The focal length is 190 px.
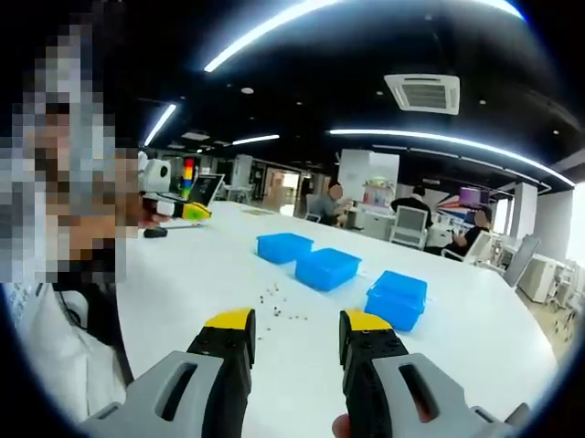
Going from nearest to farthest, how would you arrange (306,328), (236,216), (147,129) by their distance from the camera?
(306,328) < (236,216) < (147,129)

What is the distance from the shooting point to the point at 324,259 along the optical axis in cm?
51.3

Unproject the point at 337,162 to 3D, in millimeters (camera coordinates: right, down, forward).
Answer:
(994, -1401, 4250)

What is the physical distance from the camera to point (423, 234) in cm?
186.6

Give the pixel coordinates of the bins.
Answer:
(327, 267)

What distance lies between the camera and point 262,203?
4.556m

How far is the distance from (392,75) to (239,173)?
3993 mm

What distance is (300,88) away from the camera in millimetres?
2439

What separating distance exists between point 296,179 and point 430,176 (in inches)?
132.11

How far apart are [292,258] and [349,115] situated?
3.267 m

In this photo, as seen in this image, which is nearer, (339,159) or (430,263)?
(430,263)

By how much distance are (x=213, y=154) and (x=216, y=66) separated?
3.231 metres

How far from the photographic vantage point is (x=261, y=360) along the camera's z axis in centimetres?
19.4

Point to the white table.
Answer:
[210, 265]

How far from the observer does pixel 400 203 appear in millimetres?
2124

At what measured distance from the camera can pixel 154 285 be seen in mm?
297

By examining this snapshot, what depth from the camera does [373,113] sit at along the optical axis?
104.74 inches

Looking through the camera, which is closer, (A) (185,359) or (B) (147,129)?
(A) (185,359)

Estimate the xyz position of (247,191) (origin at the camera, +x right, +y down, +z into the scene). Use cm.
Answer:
(-113.2, -77.4, 450.2)
